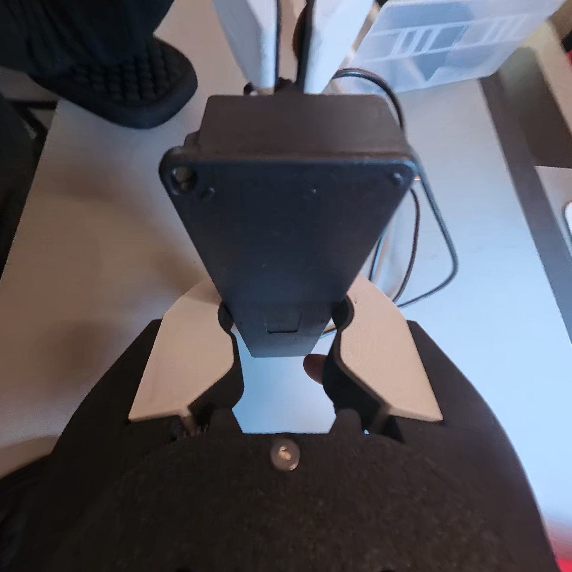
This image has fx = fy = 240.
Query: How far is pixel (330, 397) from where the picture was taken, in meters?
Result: Around 0.078 m.
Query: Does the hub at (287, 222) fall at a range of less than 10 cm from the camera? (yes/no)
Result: Yes
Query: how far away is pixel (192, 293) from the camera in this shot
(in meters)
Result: The camera is 0.105 m from pixel (192, 293).
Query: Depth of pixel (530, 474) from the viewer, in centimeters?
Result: 21.7 cm.
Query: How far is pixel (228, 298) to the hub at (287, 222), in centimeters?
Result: It's about 4.5 cm.
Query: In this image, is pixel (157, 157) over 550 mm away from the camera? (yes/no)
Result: No
